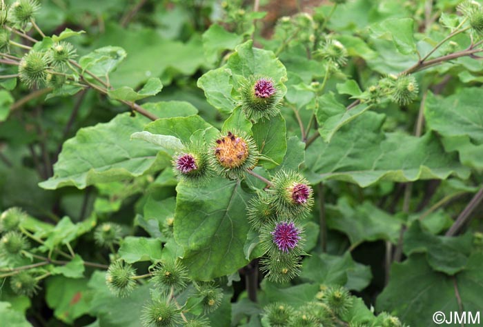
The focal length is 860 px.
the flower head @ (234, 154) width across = 0.03 meters
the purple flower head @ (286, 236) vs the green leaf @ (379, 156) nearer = The purple flower head
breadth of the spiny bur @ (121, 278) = 0.03 meters
